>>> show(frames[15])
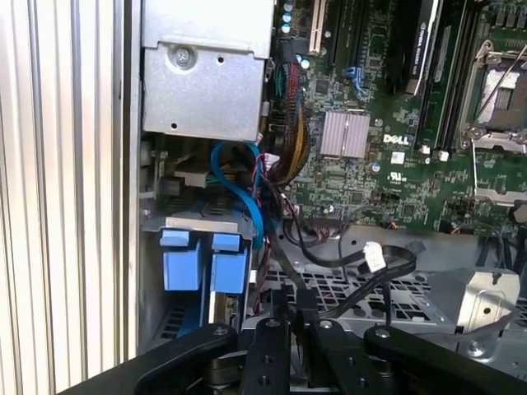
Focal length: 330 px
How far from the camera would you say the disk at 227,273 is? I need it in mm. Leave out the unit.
207
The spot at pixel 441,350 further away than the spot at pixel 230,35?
nope
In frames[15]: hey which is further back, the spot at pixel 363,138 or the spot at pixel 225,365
spot at pixel 363,138
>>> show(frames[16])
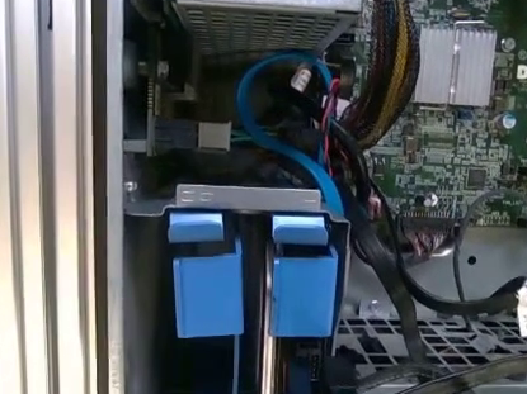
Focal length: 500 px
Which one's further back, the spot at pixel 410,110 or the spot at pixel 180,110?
spot at pixel 410,110
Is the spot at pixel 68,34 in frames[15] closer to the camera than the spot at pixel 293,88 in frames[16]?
nope
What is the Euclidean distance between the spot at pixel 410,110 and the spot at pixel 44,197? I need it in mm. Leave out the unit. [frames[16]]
225
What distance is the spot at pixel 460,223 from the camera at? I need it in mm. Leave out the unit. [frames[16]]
299
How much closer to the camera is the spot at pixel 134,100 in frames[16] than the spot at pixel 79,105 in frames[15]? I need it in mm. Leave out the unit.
173
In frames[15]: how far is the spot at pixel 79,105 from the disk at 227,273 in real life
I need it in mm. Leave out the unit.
256
